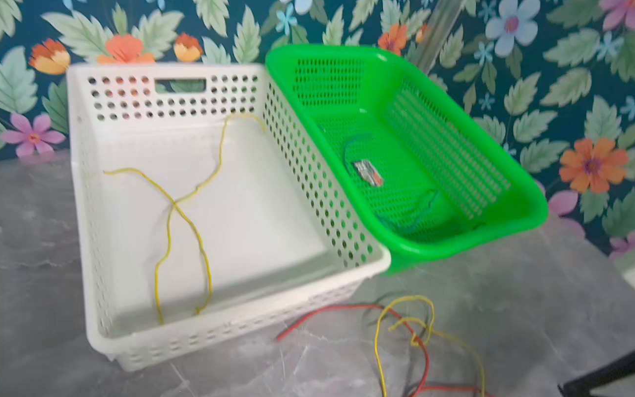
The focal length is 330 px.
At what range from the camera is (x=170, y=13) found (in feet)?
1.358

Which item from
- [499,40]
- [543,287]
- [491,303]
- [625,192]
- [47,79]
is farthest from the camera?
[499,40]

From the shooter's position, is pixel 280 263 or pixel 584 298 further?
pixel 584 298

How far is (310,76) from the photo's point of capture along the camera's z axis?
1.832 ft

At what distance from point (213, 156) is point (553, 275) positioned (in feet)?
1.712

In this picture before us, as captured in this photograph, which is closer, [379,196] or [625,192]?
[379,196]

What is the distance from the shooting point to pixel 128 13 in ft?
1.263

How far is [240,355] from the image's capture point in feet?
0.971

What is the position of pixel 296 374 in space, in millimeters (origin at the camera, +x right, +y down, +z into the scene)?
(-21, 158, 300)

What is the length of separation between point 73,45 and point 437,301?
0.509 metres

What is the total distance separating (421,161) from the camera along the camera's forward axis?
23.00 inches

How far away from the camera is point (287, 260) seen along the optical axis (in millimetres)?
382

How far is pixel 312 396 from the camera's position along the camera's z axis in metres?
0.291

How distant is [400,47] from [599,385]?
2.058 feet

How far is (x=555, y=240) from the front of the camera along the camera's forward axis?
1.858 feet

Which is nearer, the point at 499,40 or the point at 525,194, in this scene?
the point at 525,194

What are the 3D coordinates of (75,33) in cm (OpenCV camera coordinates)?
(-26.8, -16.9, 36.4)

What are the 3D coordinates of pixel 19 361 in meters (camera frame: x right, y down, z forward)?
(-0.243, 0.125, 0.240)

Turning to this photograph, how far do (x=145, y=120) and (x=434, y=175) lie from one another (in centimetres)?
44.7

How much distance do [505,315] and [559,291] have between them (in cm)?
12.2

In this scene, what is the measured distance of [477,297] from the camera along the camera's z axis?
0.435 meters

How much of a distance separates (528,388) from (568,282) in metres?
0.211

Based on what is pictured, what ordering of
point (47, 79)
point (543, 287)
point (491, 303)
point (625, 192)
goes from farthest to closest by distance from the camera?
point (625, 192)
point (543, 287)
point (491, 303)
point (47, 79)
